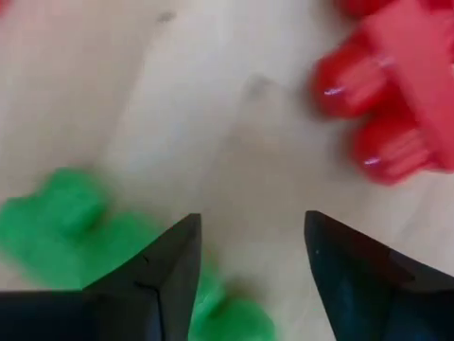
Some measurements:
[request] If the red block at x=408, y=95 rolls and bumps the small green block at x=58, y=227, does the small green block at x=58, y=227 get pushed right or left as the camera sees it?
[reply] left
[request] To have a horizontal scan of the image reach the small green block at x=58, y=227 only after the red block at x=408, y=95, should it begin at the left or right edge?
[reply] right
